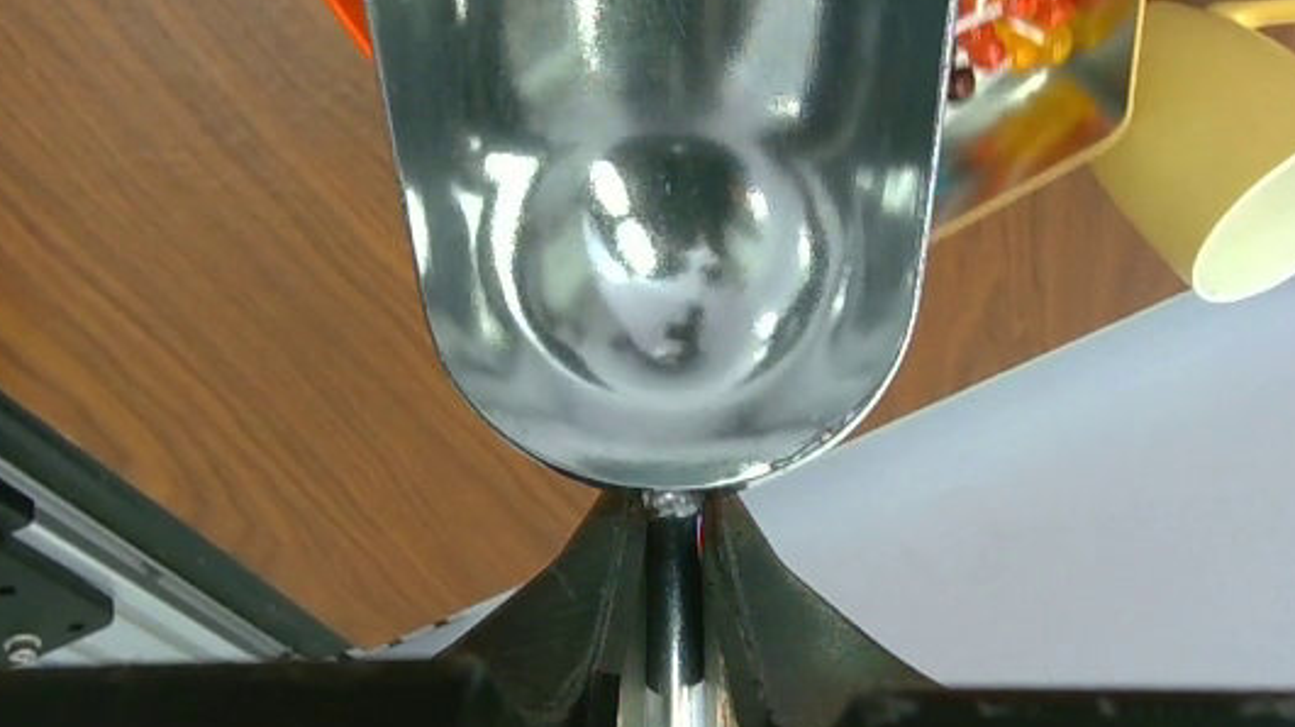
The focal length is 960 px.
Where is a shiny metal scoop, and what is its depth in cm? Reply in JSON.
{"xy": [662, 3], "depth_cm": 9.1}
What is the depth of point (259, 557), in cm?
43.9
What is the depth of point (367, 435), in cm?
40.4
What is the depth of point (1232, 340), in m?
0.622
